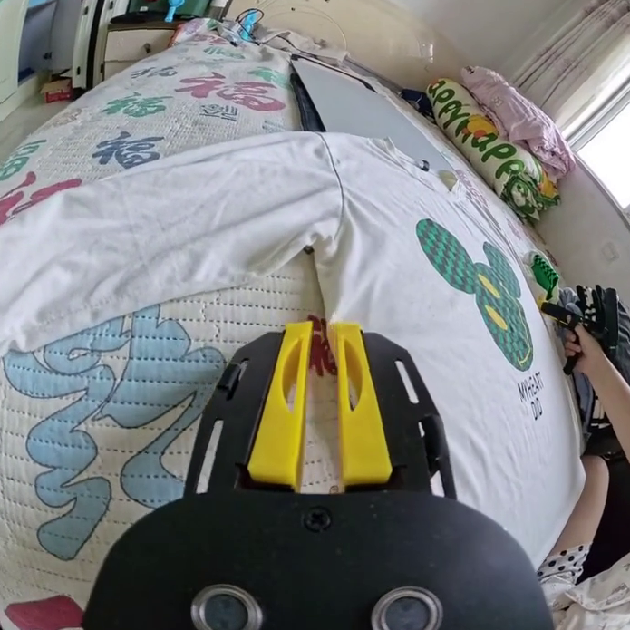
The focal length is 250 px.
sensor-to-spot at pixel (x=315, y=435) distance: 25.1 cm
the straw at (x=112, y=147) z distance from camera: not found
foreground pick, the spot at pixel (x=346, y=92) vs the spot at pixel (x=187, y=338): the spot at pixel (x=187, y=338)
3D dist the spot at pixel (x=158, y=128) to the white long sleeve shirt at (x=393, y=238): 50.9 cm
